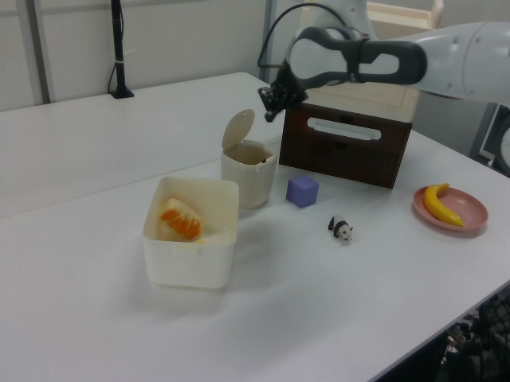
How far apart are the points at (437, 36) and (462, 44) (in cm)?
4.1
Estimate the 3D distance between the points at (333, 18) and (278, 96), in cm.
23.1
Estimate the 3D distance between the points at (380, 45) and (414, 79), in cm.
7.3
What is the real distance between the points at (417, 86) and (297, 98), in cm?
41.3
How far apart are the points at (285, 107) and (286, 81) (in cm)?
10.9
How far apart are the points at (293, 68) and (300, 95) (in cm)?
25.5
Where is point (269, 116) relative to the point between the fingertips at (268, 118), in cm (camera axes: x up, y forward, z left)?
0.3, -1.8, -0.3
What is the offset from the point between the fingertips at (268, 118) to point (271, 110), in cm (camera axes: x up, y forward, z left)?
1.4, -3.9, -0.6
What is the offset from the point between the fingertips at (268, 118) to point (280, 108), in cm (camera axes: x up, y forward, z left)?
1.7, -4.1, -2.8
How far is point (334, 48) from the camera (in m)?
0.779
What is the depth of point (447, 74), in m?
0.686
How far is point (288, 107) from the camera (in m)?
1.107
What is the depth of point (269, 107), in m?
1.080
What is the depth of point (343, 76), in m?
0.782
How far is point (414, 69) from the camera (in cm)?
69.7
